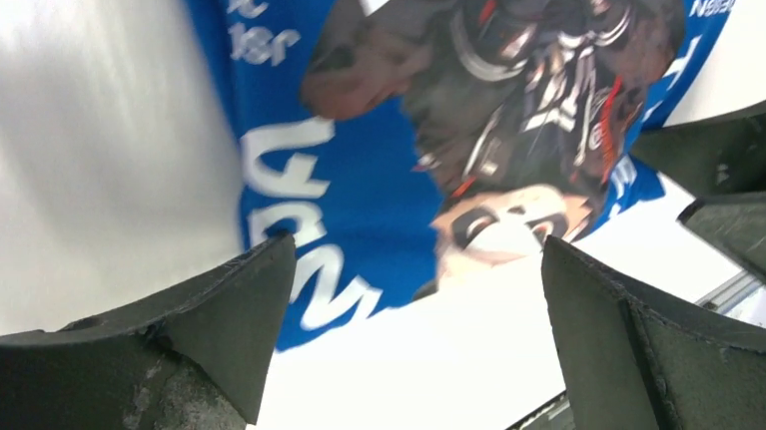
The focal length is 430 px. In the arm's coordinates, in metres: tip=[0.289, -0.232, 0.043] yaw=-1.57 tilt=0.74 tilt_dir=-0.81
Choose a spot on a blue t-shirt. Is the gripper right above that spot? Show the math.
Blue t-shirt: pixel (445, 81)
Going straight down, the gripper lands at: (389, 224)
Offset right in the image ≈ 0.018 m
Offset up in the image ≈ 0.053 m
Image right, in the arm's axes = (cos(yaw), sin(yaw)) = (cos(-1.57), sin(-1.57)) = (0.001, -1.000)
Image up, in the arm's axes = (-sin(yaw), cos(yaw)) = (1.000, 0.001)
Move = offset right * image right + offset up * image up = 0.018 * (0.001, -1.000) + 0.053 * (1.000, 0.001) = (0.053, -0.018) m
Goal = tip + move = (0.289, -0.232) + (0.053, -0.018) = (0.342, -0.250) m
Distance to move = sqrt(0.053^2 + (-0.018)^2) = 0.056 m
Lined up (within 0.02 m)? 0.056 >= 0.02, so no
